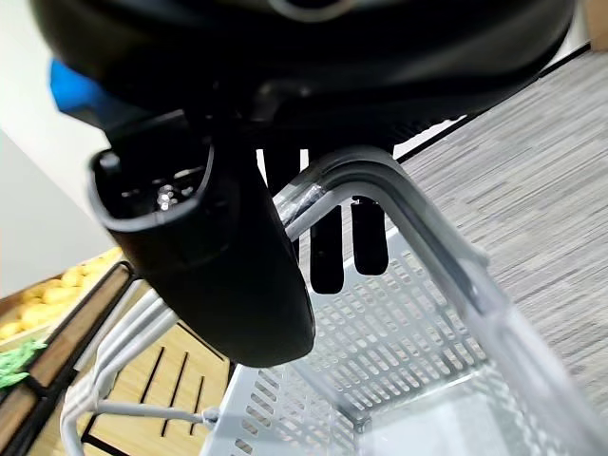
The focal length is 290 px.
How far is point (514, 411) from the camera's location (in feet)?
0.851

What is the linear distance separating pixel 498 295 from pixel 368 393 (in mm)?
327

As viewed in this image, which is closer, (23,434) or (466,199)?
(23,434)

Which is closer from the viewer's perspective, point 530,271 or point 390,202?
point 390,202

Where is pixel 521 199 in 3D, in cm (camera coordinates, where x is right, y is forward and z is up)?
(82.1, 107.9, 13.8)

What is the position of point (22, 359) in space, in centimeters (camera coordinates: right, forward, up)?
(-51.7, 52.0, -22.7)

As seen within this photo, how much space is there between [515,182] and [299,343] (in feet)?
4.657

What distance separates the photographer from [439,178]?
1567mm

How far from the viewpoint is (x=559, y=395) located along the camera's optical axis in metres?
0.068

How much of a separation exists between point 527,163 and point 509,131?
404 mm

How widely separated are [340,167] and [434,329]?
31.0cm

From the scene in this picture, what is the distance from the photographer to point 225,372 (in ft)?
3.559

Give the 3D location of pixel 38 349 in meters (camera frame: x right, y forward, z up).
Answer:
(-0.507, 0.544, -0.216)

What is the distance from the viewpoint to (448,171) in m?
1.561

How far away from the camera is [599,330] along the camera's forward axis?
2.055ft

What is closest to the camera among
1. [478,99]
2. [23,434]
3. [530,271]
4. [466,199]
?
[478,99]

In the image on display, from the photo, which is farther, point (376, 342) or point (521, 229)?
point (521, 229)

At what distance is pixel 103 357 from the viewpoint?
14.6 cm

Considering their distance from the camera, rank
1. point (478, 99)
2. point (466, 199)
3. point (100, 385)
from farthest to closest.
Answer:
point (466, 199) > point (100, 385) > point (478, 99)

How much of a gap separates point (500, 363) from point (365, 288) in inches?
9.45

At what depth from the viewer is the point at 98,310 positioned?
72.6 cm

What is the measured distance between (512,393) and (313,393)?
197mm

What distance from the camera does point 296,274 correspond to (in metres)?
0.066
